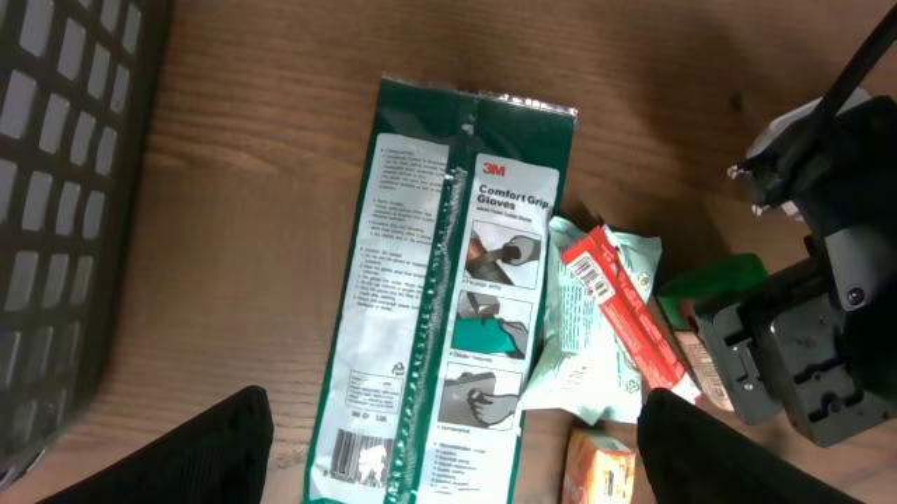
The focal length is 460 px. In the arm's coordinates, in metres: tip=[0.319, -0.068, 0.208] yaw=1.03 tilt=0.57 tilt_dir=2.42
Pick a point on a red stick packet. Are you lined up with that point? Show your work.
Red stick packet: pixel (593, 263)
Going straight down, the gripper lands at: (414, 336)
Offset right in the image ≈ 0.109 m
Offset up in the image ≈ 0.047 m
Image right, in the arm's axes = (cos(yaw), sin(yaw)) = (cos(1.03), sin(1.03)) = (0.515, 0.857)
Image up, in the arm's axes = (-sin(yaw), cos(yaw)) = (-0.857, 0.515)
Move = offset right × image right + offset up × image up = 0.109 × (0.515, 0.857) + 0.047 × (-0.857, 0.515) = (0.016, 0.118) m
Target = tip + move = (0.319, -0.068) + (0.016, 0.118) = (0.335, 0.050) m
Distance to move = √(0.016² + 0.118²) = 0.119 m
Lined up (within 0.02 m)? 0.119 ≥ 0.02, so no
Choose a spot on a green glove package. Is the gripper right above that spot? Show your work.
Green glove package: pixel (415, 441)
Going straight down, the gripper lands at: (414, 336)
Offset right in the image ≈ 0.002 m
Offset up in the image ≈ -0.067 m
Image right, in the arm's axes = (cos(yaw), sin(yaw)) = (cos(1.03), sin(1.03)) = (0.515, 0.857)
Image up, in the arm's axes = (-sin(yaw), cos(yaw)) = (-0.857, 0.515)
Move = offset right × image right + offset up × image up = 0.002 × (0.515, 0.857) + (-0.067) × (-0.857, 0.515) = (0.058, -0.033) m
Target = tip + move = (0.319, -0.068) + (0.058, -0.033) = (0.377, -0.101) m
Distance to move = √(0.058² + (-0.033)²) = 0.067 m
Lined up (within 0.02 m)? 0.067 ≥ 0.02, so no
